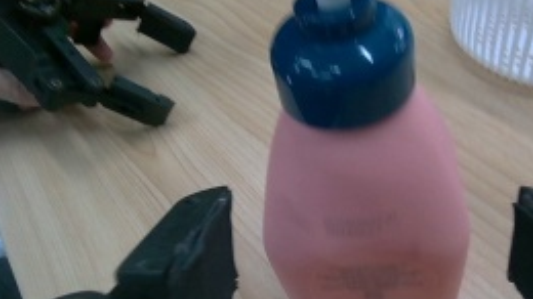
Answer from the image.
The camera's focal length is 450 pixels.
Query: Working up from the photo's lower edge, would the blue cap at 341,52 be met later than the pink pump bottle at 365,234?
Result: yes
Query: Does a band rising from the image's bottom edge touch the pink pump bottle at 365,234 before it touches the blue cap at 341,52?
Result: yes
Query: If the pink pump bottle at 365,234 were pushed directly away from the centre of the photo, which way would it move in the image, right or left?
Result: right
